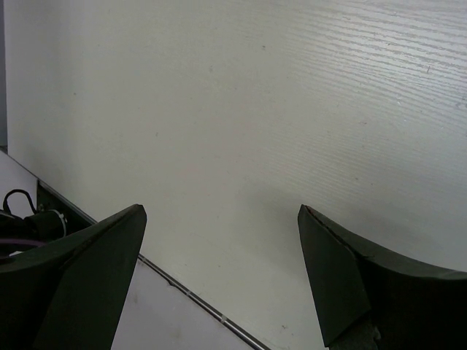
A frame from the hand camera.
How far should you strafe to line up with the metal rail @ x=190, y=295, in centimeters?
left 5.9 cm
What's the approach-axis offset to the metal rail @ x=190, y=295 from the fingertips, in centimeters?
approximately 5.0 cm
